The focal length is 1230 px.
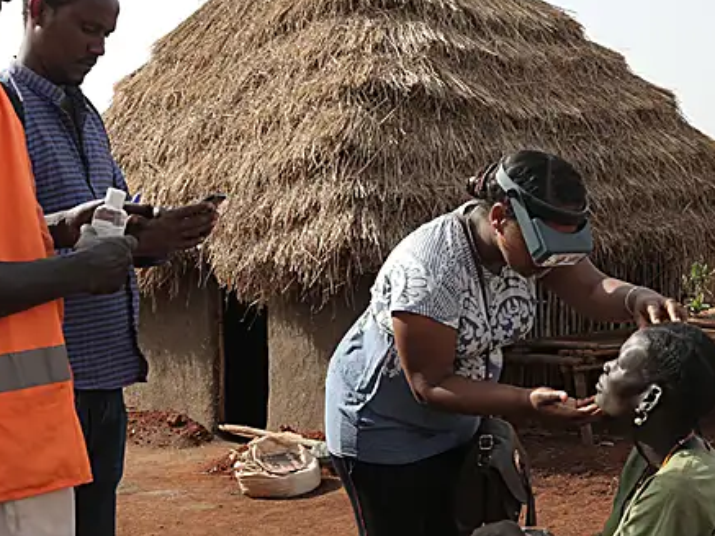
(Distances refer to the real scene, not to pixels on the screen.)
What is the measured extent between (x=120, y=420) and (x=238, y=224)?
18.5ft

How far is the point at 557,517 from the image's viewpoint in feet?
21.9

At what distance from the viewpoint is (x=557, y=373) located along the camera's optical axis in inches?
362

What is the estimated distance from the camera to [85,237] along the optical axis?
7.15 feet

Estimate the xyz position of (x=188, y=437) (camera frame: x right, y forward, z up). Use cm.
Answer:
(-132, 954, -132)

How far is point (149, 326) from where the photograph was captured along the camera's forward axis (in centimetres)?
1017

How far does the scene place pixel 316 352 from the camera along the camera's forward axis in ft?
29.2

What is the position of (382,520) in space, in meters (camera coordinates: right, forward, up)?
(0.07, 3.34, -0.69)

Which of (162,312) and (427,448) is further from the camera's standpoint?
(162,312)

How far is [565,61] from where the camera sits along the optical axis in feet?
33.1

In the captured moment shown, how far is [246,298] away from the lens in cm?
898

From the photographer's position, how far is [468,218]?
329 cm

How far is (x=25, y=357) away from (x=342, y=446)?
143 cm

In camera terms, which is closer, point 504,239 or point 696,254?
point 504,239

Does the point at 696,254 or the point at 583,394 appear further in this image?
the point at 696,254

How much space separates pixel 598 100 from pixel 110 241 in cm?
842

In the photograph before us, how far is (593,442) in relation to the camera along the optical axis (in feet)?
27.4

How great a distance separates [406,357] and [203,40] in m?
7.77

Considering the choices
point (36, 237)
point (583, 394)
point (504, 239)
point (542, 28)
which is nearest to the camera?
point (36, 237)

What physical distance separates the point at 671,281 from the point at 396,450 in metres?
7.75

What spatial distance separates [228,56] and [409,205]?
2452 mm

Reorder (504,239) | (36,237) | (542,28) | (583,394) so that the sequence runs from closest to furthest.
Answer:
(36,237), (504,239), (583,394), (542,28)

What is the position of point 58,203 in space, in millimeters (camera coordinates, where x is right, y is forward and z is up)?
(-759, 3146, 162)
